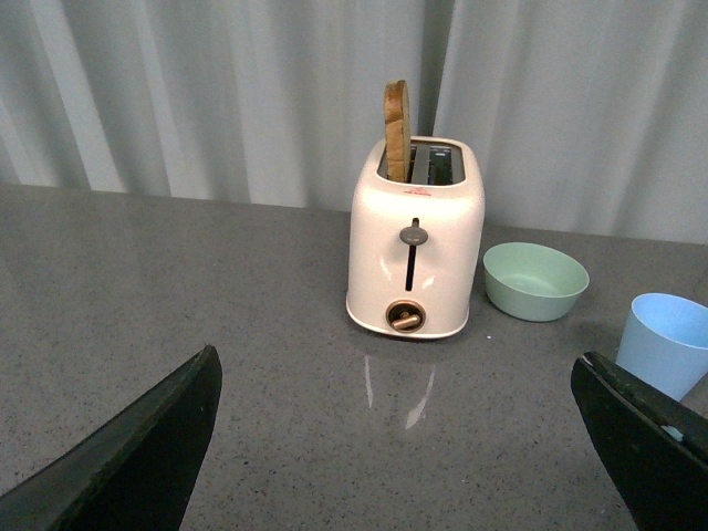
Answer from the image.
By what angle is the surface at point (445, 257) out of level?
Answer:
86 degrees.
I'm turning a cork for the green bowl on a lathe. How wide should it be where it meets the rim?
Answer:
12 cm.
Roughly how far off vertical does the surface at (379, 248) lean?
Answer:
2 degrees.
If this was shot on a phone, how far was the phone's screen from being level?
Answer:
59 degrees.
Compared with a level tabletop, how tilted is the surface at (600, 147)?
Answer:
87 degrees.
